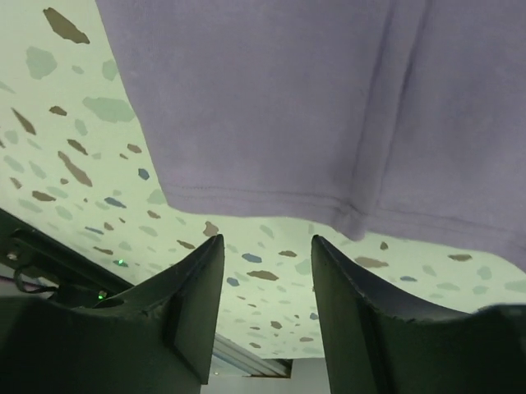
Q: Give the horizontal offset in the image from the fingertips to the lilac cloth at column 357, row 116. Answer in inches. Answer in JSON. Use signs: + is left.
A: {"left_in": -1.6}
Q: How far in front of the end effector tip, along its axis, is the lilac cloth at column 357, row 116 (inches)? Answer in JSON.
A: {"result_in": 1.4}
